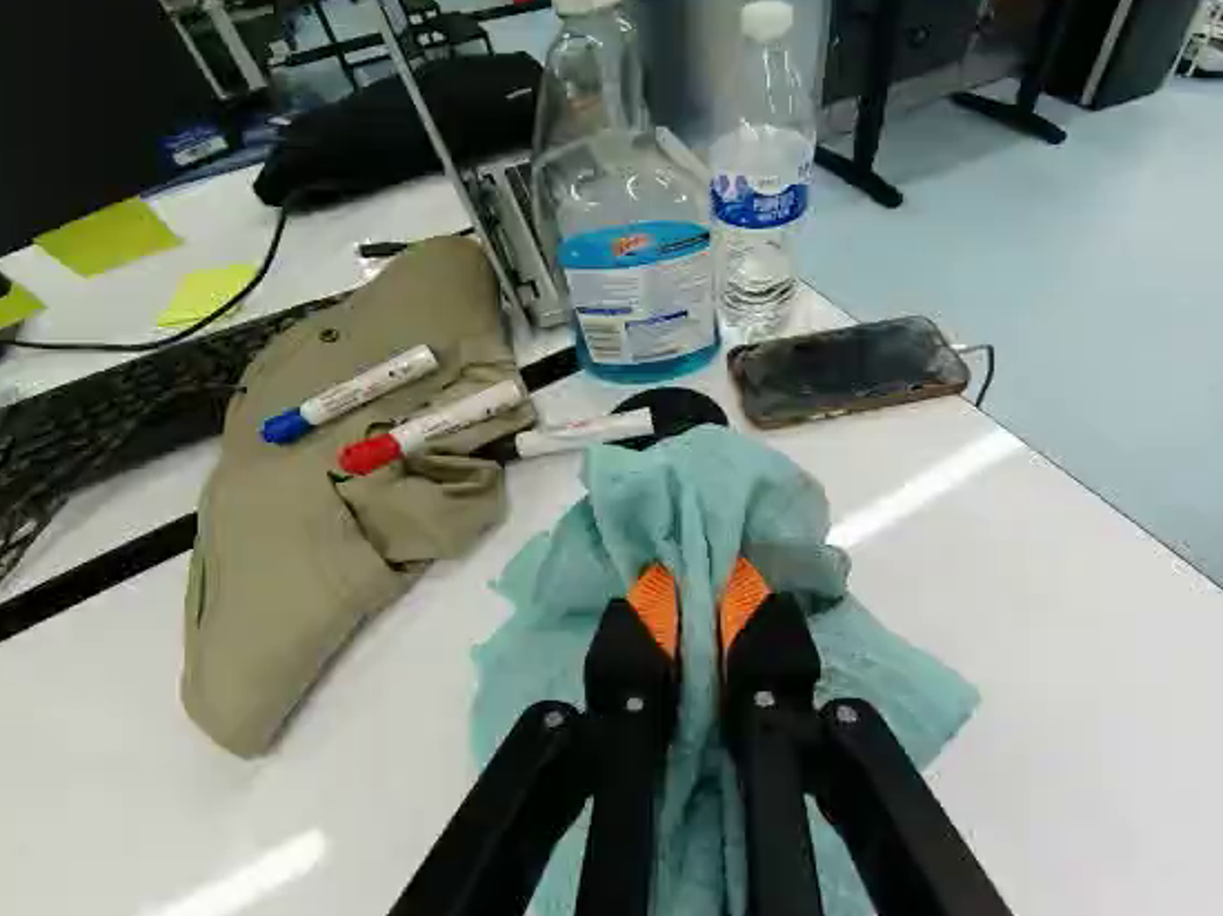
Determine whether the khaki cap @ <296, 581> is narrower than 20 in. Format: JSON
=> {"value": true}
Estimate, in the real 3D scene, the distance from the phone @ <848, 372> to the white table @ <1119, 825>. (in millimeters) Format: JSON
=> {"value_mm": 285}
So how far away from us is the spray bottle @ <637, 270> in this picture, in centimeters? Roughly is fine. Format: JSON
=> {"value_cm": 33}
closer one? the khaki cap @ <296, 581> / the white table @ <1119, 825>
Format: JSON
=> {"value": "white table"}
